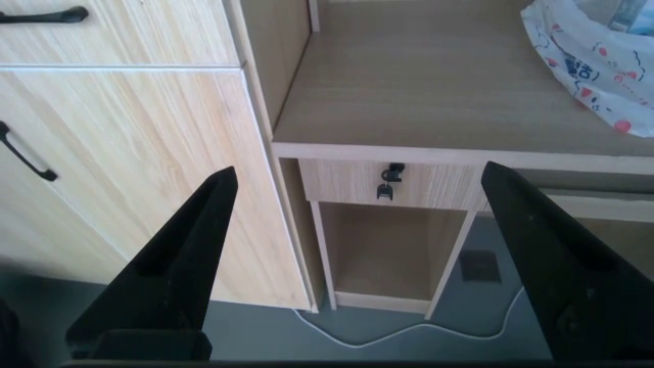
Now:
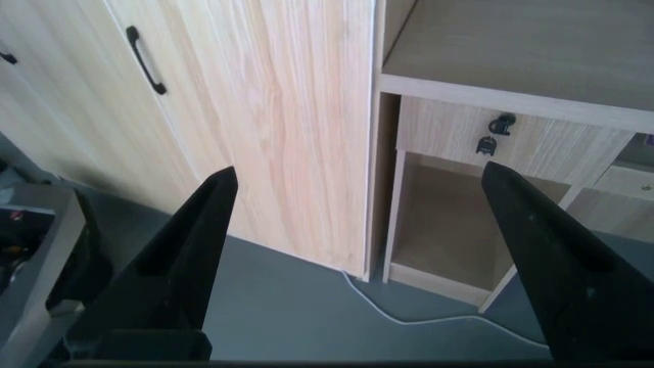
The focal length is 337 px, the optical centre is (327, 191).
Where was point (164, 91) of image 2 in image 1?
[54, 177]
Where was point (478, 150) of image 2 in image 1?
[379, 196]
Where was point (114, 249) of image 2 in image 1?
[39, 335]
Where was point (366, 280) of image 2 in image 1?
[315, 311]
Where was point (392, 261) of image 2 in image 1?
[336, 290]
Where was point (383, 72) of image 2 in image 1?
[274, 139]
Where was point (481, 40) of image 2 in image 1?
[365, 90]
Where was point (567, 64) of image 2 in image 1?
[441, 108]
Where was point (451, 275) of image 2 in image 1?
[392, 292]
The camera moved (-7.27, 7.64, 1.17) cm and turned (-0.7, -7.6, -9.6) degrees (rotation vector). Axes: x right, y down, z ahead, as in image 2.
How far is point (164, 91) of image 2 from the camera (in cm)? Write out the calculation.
Same point in image 1: (54, 177)
Lens distortion: small
Corrected for the turn = (54, 177) rotated by (0.7, 7.6, 9.6) degrees = (126, 136)
Shift in y = 136 − 91 = 45 px
Pixels from centre = 136 − 191 = -55 px
Depth = (focal length × move down − pixels from centre × move ahead) / shift = (337 × 7.64 − (-55) × 1.17) / 45 = (2574.68 − (-64.35)) / 45 = 2639.03 / 45 = 58.6 cm
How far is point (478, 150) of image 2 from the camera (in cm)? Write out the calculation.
Same point in image 1: (379, 196)
Lens distortion: small
Corrected for the turn = (379, 196) rotated by (0.7, 7.6, 9.6) degrees = (424, 205)
Shift in y = 205 − 150 = 55 px
Pixels from centre = 205 − 191 = 14 px
Depth = (focal length × move down − pixels from centre × move ahead) / shift = (337 × 7.64 − 14 × 1.17) / 55 = (2574.68 − 16.38) / 55 = 2558.3 / 55 = 46.5 cm
